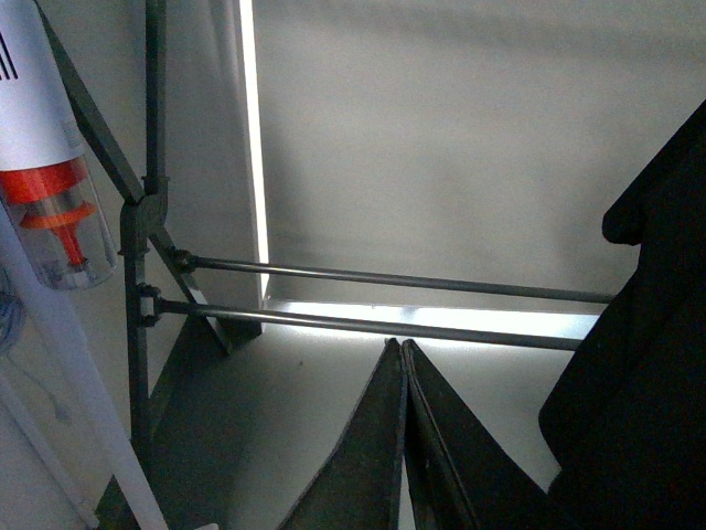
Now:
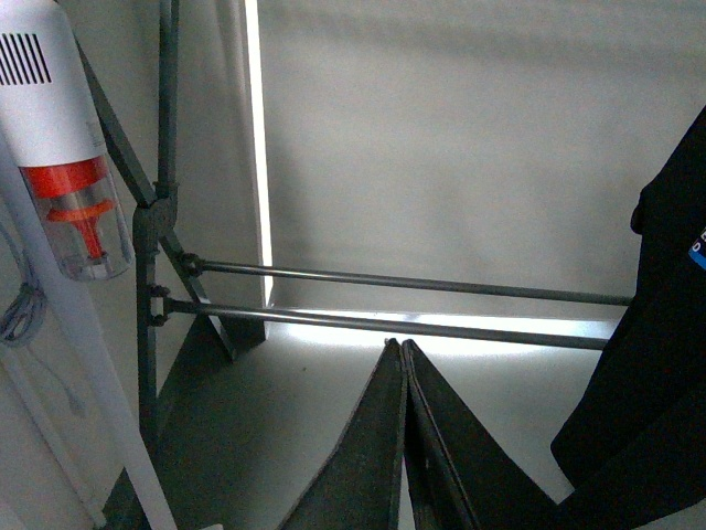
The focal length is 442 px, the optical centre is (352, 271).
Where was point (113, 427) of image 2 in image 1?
[100, 437]
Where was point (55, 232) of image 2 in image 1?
[31, 239]
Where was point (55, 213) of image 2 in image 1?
[30, 220]
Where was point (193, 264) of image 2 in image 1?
[186, 261]
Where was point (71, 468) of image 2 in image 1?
[59, 474]
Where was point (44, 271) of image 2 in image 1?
[21, 279]
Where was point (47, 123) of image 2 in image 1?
[17, 123]
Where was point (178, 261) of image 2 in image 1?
[169, 257]
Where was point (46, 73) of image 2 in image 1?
[12, 69]
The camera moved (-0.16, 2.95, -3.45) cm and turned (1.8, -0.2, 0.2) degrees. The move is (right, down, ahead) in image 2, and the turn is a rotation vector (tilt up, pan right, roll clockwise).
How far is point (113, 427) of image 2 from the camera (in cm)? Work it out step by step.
In image 1: (100, 437)
Lens distortion: small
Corrected for the turn = (100, 437) rotated by (-1.8, 0.2, -0.2) degrees = (100, 454)
Parallax in y = 454 − 427 = 27 px
Pixels from centre = 454 − 271 = 183 px
Depth = (focal length × move down − pixels from centre × move ahead) ÷ parallax = (442 × 2.95 − 183 × (-3.45)) ÷ 27 = (1303.9 − (-631.35)) ÷ 27 = 1935.25 ÷ 27 = 71.7 cm
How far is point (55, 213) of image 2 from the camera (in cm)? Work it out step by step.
In image 1: (30, 220)
Lens distortion: small
Corrected for the turn = (30, 220) rotated by (-1.8, 0.2, -0.2) degrees = (33, 235)
Parallax in x = 33 − 55 = -22 px
Pixels from centre = 33 − 352 = -319 px
Depth = (focal length × move right − pixels from centre × move ahead) ÷ parallax = (442 × (-0.16) − (-319) × (-3.45)) ÷ (-22) = (-70.72 − 1100.55) ÷ (-22) = -1171.27 ÷ (-22) = 53.2 cm
